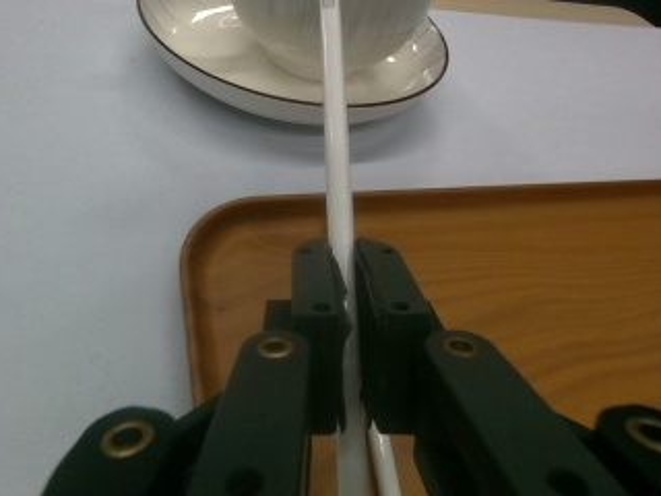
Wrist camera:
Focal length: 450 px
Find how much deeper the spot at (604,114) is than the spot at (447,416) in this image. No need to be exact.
About 0.27 metres
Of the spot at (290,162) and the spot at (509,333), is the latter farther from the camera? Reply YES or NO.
NO
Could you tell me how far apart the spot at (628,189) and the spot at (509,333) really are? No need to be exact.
About 0.14 metres
